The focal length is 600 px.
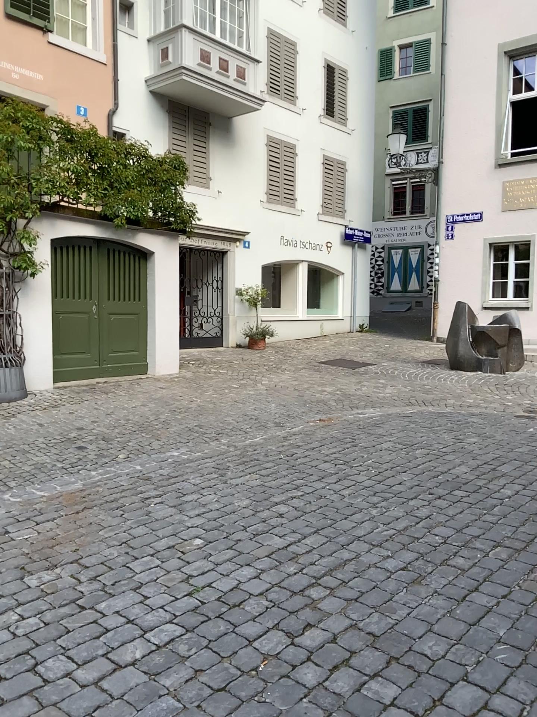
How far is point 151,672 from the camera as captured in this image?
223 cm

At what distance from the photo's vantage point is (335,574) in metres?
3.01

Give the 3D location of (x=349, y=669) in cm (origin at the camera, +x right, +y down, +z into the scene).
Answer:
(30, 118, 225)

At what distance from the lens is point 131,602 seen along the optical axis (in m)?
2.72

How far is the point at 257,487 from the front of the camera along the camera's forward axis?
4.34 meters

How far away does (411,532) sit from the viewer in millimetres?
3537

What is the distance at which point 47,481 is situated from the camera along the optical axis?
4.44 m

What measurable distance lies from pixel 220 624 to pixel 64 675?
645 millimetres

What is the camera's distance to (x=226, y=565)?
309cm

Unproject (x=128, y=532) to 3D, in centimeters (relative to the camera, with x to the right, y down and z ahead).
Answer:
(-83, 104, 351)

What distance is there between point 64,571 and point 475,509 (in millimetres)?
2545

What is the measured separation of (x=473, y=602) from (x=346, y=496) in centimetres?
149

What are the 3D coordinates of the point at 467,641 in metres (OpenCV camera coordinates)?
(0.81, 1.16, 2.43)

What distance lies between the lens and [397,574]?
3008 mm

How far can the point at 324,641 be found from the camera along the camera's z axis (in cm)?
242
